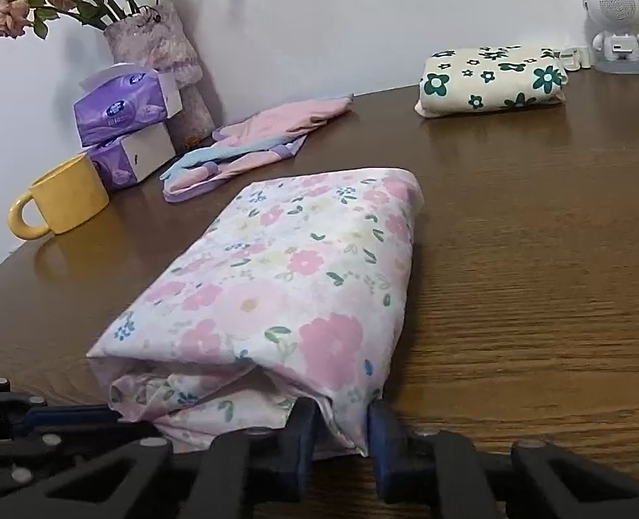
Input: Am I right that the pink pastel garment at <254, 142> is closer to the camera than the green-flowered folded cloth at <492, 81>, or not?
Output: No
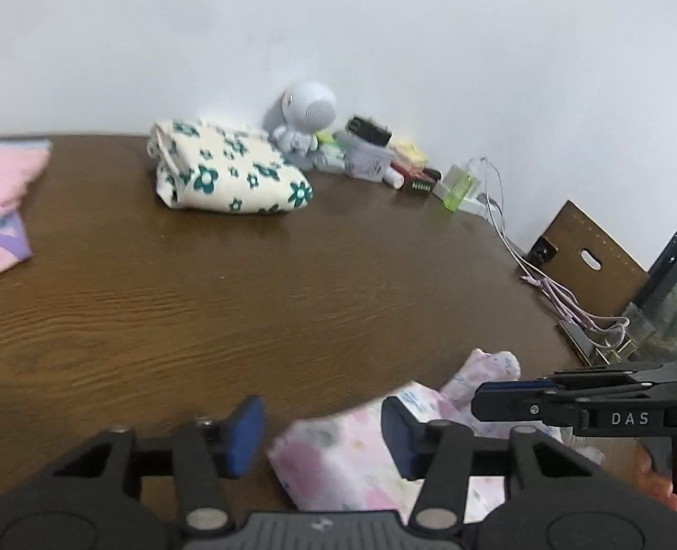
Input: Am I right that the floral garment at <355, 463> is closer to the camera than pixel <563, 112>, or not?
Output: Yes
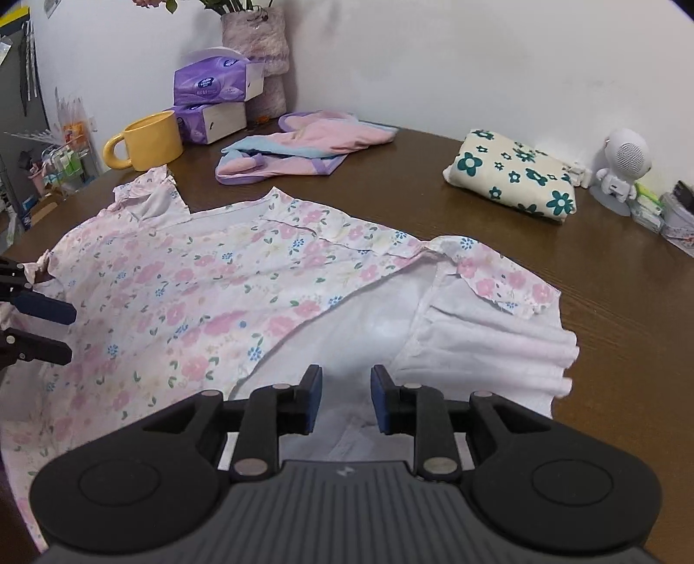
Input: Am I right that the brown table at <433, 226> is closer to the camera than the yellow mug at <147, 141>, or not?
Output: Yes
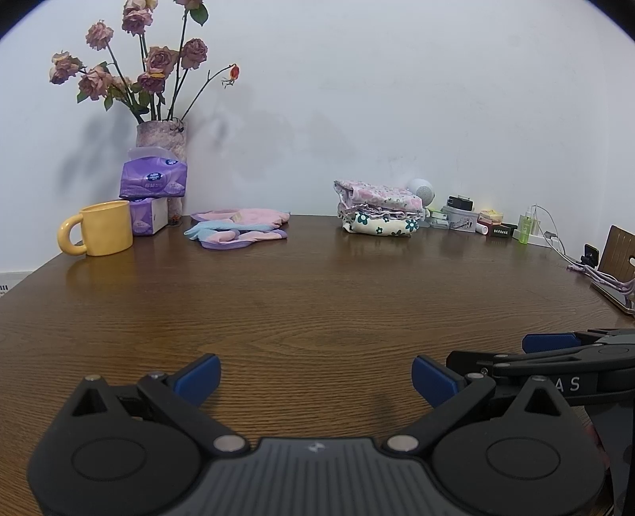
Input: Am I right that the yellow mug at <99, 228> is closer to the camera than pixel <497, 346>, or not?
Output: No
